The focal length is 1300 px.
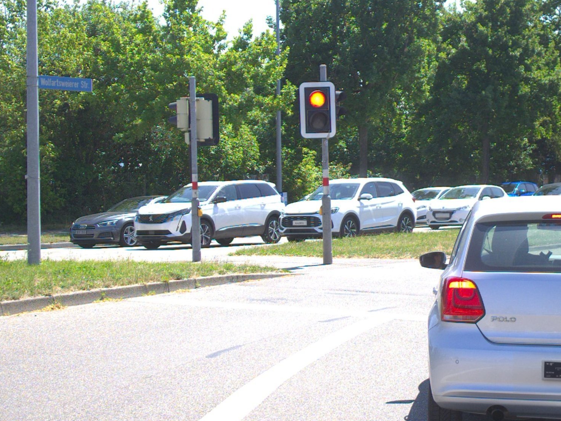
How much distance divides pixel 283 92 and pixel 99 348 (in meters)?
37.5

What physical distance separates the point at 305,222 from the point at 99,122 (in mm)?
15119

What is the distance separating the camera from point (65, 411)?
884cm

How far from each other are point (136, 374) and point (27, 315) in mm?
4694

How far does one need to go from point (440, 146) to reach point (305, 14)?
11.8 meters

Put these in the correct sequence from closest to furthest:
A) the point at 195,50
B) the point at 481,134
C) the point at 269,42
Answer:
the point at 195,50 → the point at 269,42 → the point at 481,134

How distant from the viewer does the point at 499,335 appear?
7.01 m

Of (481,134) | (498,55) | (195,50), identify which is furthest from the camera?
(481,134)

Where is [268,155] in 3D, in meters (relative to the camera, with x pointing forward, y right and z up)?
(52.96, -0.50, 2.24)

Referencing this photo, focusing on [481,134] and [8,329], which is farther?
[481,134]

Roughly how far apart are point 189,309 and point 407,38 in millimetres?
33260

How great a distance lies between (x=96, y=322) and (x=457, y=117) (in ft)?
138

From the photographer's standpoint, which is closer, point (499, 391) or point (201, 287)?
point (499, 391)

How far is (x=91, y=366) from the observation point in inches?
428

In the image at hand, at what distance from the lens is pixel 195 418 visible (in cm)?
860

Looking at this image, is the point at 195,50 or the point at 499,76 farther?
the point at 499,76

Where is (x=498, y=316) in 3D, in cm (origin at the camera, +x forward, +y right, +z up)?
(704, 119, -57)

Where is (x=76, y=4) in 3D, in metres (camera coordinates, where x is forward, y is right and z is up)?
(46.04, -7.21, 7.23)

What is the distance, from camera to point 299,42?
46.8 meters

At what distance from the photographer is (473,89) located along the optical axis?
5624 cm

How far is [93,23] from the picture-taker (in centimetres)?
4036

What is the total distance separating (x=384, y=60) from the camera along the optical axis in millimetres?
48283

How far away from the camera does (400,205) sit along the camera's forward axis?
3313 centimetres
